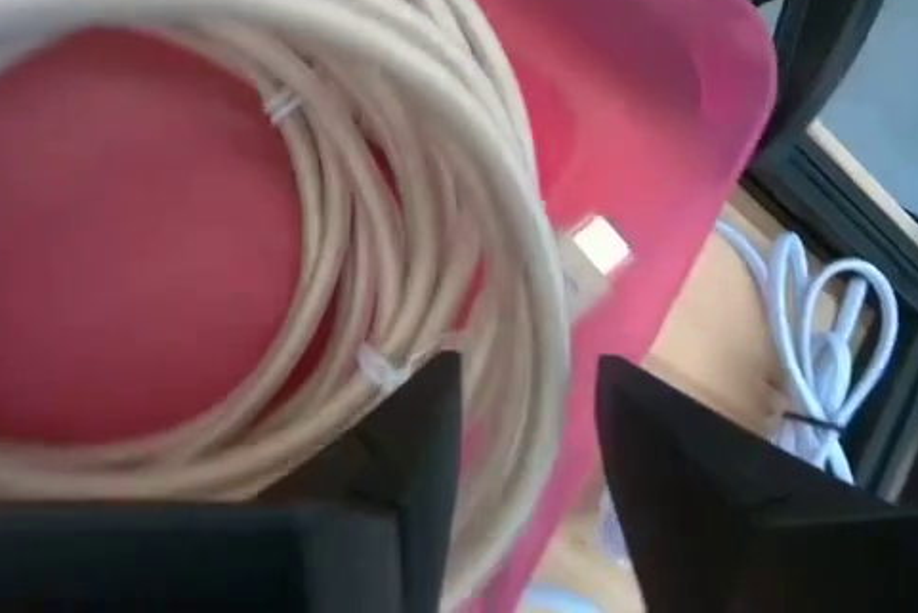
In the left-right direction, the pink bin at pixel <83, 233> is displaced from the claw by 10.5 cm to the left.
Seen from the wrist camera, the pink bin at pixel <83, 233> sits off the gripper axis vertically, at 1.3 cm up.
In the pointing direction, the distance still to close between the jaws and the pink bin at pixel <83, 233> is 4.6 cm.
